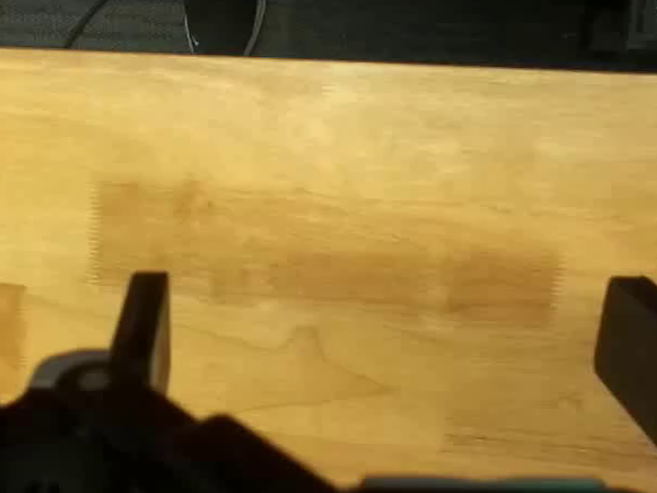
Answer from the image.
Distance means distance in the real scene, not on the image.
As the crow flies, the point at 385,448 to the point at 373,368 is 0.051 m.
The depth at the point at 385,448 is 0.497 m.
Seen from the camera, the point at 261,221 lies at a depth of 0.474 m.
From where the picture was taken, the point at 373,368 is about 0.487 m away.
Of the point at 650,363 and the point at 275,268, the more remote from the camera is the point at 275,268.
